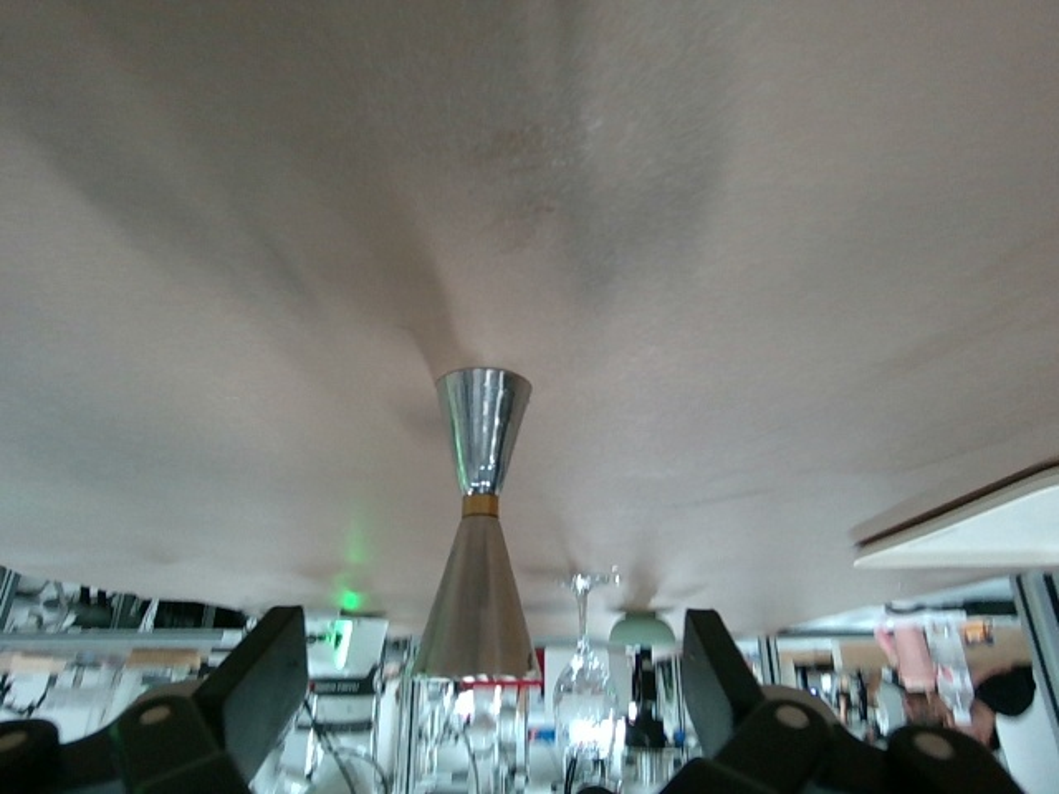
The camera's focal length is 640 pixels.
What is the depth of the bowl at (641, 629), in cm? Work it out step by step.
Actual size ≈ 11.8 cm
Edges: (611, 630), (672, 630)
Size in the image = 672 − 611 = 61 px
Depth = focal length × actual size ÷ size in the image = 640 × 11.8 ÷ 61 = 123.8 cm
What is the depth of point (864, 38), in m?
0.122
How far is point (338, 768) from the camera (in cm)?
114.7
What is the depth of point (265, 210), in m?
0.167
